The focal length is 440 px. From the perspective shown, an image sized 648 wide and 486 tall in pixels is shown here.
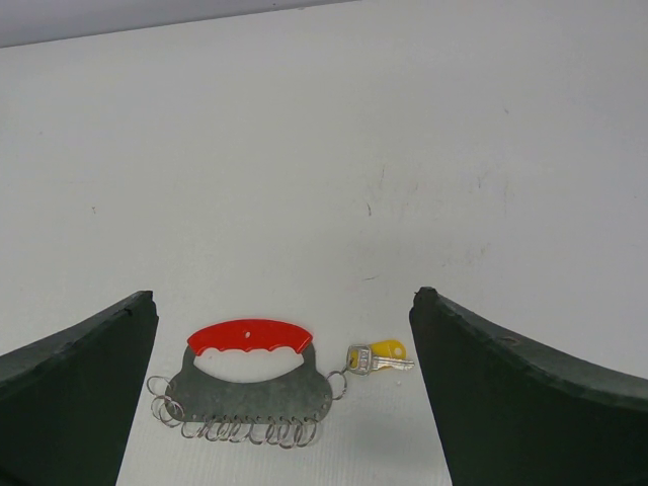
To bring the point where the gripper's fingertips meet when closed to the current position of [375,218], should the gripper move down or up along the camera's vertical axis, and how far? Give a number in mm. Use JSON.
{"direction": "up", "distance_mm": 43}

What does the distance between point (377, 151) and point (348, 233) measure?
3.75 inches

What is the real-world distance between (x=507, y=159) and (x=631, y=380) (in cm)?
37.5

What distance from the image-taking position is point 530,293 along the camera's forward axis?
1.221ft

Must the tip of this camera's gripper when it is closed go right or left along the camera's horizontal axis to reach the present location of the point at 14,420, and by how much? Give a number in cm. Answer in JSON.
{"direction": "left", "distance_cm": 3.7}

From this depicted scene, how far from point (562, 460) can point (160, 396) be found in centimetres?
38.8

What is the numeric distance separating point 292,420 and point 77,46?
24.77 inches

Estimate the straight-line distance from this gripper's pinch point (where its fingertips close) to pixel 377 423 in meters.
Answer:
0.246

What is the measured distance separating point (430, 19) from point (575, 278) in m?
0.331

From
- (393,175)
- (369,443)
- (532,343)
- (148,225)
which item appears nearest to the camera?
(532,343)

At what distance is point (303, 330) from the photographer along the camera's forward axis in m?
0.393

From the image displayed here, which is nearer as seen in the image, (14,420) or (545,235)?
(14,420)

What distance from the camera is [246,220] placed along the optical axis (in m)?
0.452

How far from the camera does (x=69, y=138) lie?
555 mm

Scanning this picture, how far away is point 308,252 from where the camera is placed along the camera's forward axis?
42.4cm

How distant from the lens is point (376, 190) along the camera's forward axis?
0.437 m

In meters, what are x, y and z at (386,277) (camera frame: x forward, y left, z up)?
(0.399, -0.055, -0.031)

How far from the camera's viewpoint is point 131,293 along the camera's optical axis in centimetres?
44.2

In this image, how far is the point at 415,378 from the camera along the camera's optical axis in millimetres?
361

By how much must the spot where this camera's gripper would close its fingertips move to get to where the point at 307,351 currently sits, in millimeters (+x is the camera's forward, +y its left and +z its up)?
(237, 1, -77)

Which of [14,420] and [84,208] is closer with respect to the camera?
[14,420]

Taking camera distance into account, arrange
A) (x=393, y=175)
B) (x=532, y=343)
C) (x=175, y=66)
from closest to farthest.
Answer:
1. (x=532, y=343)
2. (x=393, y=175)
3. (x=175, y=66)

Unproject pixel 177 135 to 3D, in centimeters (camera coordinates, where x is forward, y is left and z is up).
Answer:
(51.9, 17.8, 13.1)

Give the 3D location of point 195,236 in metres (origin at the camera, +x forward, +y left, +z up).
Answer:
(0.455, 0.136, 0.007)

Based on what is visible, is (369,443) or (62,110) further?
(62,110)

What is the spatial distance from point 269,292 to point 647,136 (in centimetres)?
36.5

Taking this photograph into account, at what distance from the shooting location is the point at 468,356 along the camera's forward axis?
0.347ft
